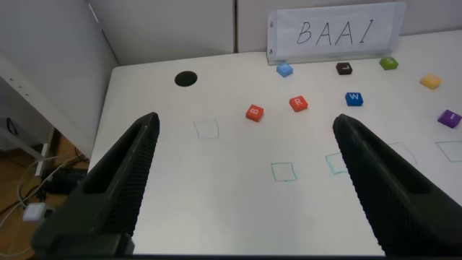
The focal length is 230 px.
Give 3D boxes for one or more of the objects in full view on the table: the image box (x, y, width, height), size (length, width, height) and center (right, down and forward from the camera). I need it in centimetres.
- red cube: [245, 105, 18, 17]; [3.2, 3.1, 1.7]; [5.3, -3.4, 51.6] cm
- red cube: [289, 96, 19, 16]; [3.3, 3.0, 1.6]; [15.2, -5.6, 52.9] cm
- blue cube: [345, 92, 18, 14]; [3.4, 2.7, 1.7]; [27.7, -6.7, 53.4] cm

